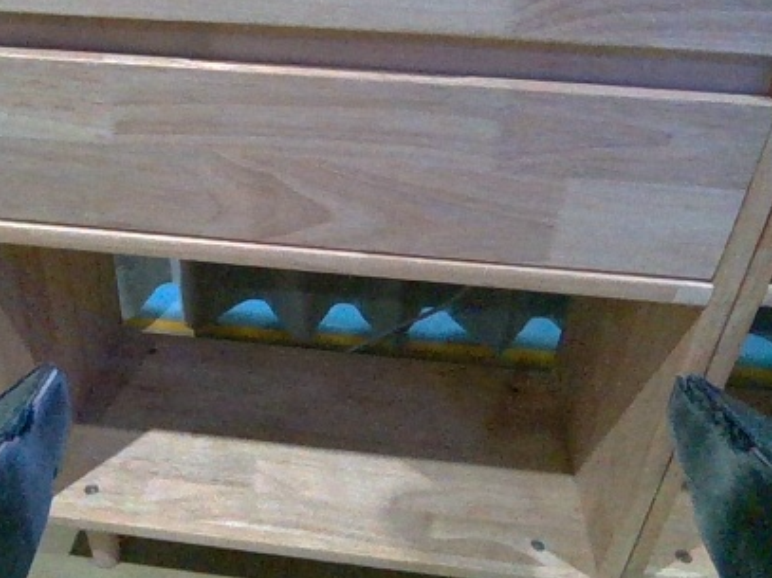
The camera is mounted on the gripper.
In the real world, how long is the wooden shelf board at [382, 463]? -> Approximately 51.9cm
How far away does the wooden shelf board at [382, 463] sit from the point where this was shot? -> Approximately 78.4cm
